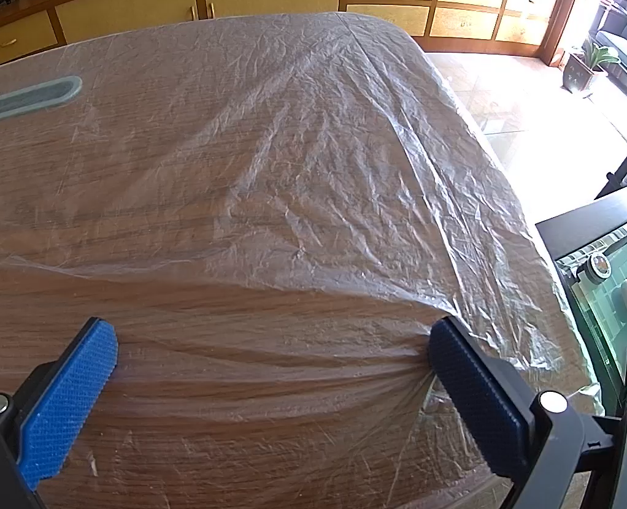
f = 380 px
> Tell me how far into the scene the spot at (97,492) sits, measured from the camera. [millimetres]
81 mm from the camera.
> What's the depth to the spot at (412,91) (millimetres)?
I'd estimate 183 mm.
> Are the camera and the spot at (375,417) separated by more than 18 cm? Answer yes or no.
no
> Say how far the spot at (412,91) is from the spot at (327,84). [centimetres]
Close to 4.7 cm.
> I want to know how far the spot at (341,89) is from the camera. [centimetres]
It's 17.7 cm away.
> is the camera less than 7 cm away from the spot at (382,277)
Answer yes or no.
no
